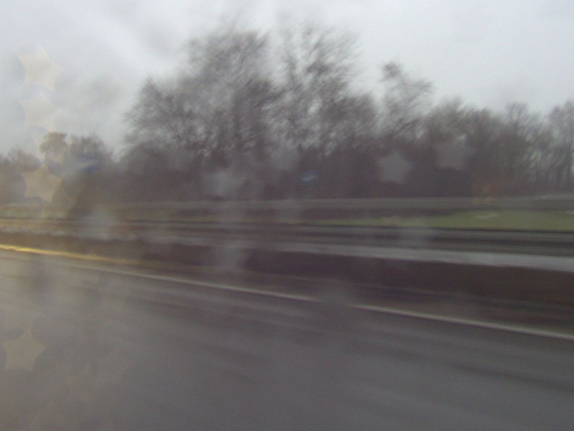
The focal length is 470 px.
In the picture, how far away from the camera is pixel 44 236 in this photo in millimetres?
16944

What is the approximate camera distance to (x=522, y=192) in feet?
24.1

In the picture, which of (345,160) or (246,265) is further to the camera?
(345,160)

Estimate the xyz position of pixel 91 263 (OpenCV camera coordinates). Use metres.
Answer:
(-5.09, 1.20, 11.92)

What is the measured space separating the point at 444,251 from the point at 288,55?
680 centimetres

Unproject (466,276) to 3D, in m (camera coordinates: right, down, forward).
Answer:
(2.78, 0.91, 7.57)

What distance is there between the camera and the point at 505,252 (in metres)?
7.23

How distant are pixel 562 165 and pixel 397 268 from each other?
2.87m

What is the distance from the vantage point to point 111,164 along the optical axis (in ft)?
48.1

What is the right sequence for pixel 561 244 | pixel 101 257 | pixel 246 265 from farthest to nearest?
pixel 101 257
pixel 246 265
pixel 561 244

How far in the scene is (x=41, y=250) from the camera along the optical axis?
13800mm

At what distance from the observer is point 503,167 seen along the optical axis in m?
7.44

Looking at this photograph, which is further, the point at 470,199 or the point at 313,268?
the point at 313,268

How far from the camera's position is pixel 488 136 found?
24.7 feet

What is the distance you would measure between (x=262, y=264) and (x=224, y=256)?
4.04 feet

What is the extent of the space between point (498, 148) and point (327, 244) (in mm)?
3363

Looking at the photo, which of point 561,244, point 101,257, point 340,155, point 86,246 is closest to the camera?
point 561,244

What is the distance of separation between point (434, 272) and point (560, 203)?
202 cm

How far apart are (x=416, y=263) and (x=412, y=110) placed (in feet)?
131

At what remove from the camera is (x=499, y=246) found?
732 centimetres

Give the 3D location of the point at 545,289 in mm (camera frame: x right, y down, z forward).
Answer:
(3490, 966, 6649)

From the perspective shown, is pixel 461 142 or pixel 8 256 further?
pixel 8 256

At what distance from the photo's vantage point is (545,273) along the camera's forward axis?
295 inches
